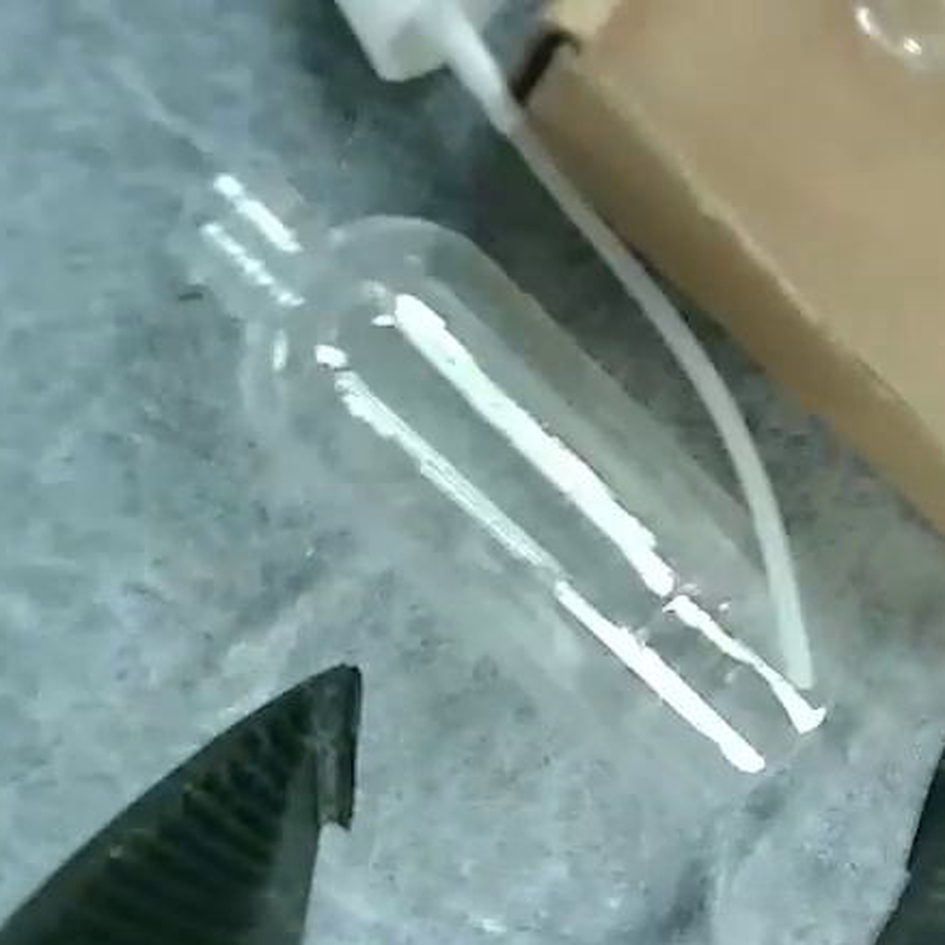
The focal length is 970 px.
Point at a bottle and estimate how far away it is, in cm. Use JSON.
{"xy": [557, 527], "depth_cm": 16.5}
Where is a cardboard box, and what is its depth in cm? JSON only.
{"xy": [887, 227], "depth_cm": 16.2}
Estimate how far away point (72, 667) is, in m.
0.162
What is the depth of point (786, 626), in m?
0.171
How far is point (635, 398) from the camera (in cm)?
16.3
